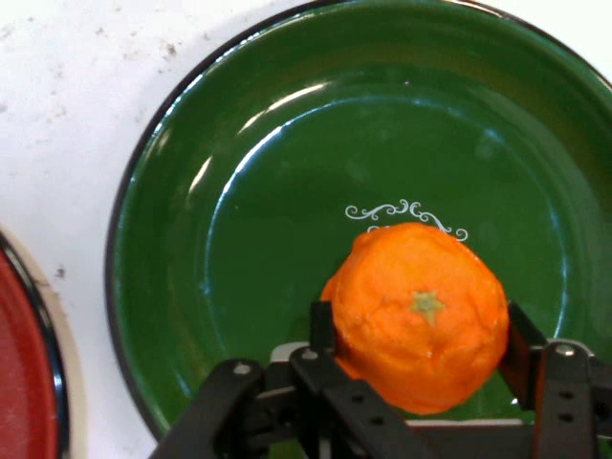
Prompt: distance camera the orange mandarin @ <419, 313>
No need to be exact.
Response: 16 cm

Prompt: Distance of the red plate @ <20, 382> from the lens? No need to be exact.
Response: 24 cm

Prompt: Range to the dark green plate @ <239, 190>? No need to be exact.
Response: 26 cm

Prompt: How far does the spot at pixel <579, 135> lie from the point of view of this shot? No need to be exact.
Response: 25 cm

